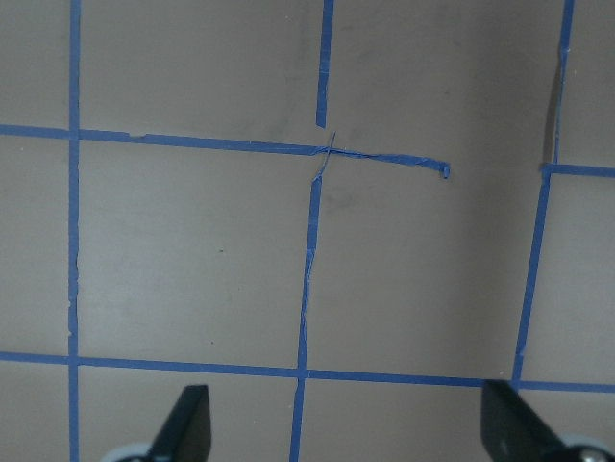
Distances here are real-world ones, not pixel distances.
<question>From the spot at pixel (x=184, y=386), how far is the spot at pixel (x=323, y=173)?</question>
<answer>It's about 273 mm.</answer>
<question>Checking: how far is the spot at pixel (x=233, y=272) from the spot at pixel (x=555, y=77)?</question>
<answer>My estimate is 382 mm.</answer>
<question>Estimate the camera's range to the spot at pixel (x=555, y=77).</question>
<answer>The camera is 446 mm from the spot at pixel (x=555, y=77).</answer>
